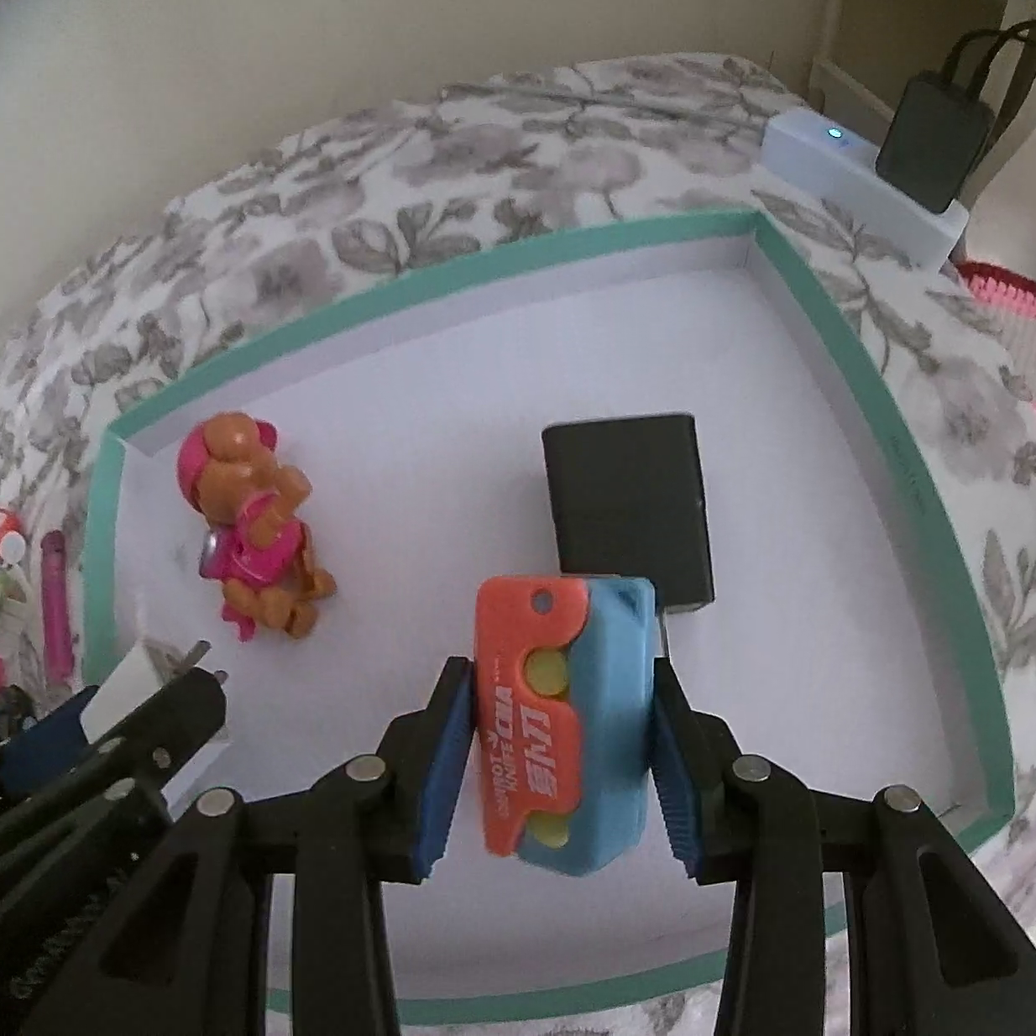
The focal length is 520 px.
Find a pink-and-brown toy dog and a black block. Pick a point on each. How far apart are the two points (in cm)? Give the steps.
Pink-and-brown toy dog: at (253, 525), depth ≈ 13.8 cm
Black block: at (631, 508), depth ≈ 12.8 cm
Gap across the image ≈ 11.0 cm
Depth gap = 13.8 − 12.8 = 1.0 cm
Straight-line distance = √(gap across the image² + depth gap²) = √(11.0² + 1.0²) = 11.0 cm
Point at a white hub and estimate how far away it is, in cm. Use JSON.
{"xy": [862, 189], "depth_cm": 17.8}
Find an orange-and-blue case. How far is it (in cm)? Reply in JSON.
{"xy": [564, 718], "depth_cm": 9.6}
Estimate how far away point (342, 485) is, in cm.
17.0
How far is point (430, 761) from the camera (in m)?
0.079
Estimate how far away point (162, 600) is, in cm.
16.5
